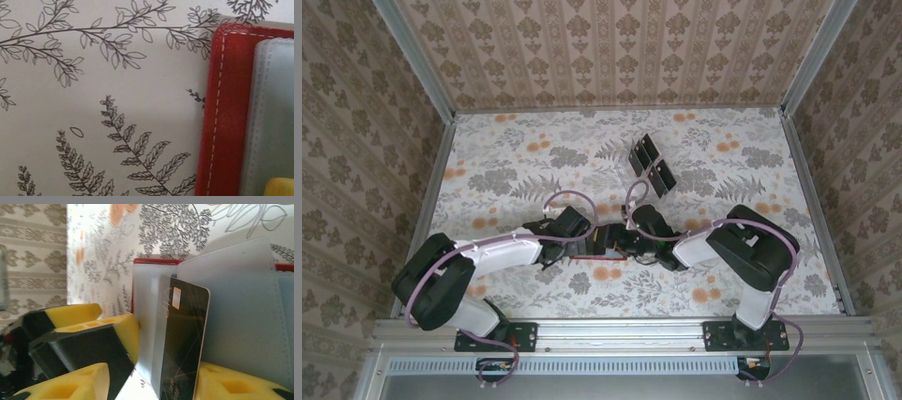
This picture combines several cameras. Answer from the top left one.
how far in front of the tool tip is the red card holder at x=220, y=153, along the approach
0.009m
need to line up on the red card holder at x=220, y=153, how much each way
right 0.034m; up 0.009m
